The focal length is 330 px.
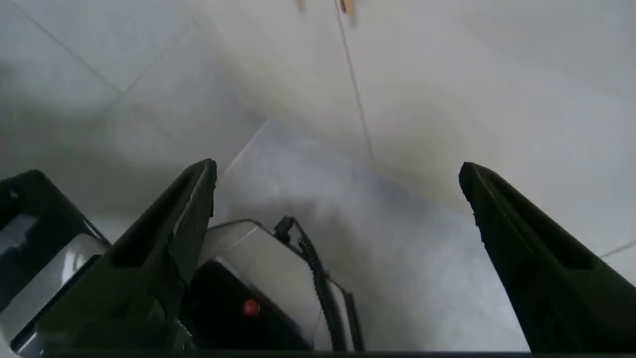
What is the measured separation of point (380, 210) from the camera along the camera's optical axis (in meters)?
0.824

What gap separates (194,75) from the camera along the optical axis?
784 millimetres

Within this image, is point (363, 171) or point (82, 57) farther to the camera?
point (363, 171)

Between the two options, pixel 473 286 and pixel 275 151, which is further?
pixel 275 151

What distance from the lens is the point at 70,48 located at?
22.47 inches

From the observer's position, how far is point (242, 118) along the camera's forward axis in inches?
37.87

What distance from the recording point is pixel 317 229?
85.8cm

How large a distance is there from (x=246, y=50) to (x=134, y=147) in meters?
0.351

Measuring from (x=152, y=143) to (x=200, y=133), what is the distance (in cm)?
12.8

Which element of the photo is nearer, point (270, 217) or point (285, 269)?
point (285, 269)

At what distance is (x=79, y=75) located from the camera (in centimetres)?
60.3

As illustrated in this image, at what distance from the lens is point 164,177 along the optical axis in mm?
858

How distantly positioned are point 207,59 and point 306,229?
0.495m

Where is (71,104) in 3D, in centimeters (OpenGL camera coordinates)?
(-46.9, 13.9, -61.5)

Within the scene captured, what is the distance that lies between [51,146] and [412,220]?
782 mm

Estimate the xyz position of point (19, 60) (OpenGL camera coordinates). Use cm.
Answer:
(-49.2, 19.4, -53.3)

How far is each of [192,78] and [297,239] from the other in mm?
462

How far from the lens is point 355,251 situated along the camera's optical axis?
80.8 centimetres

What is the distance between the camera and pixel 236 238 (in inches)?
25.33

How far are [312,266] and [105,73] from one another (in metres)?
0.554

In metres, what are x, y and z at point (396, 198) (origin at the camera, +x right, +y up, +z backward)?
(0.198, -0.051, -0.820)
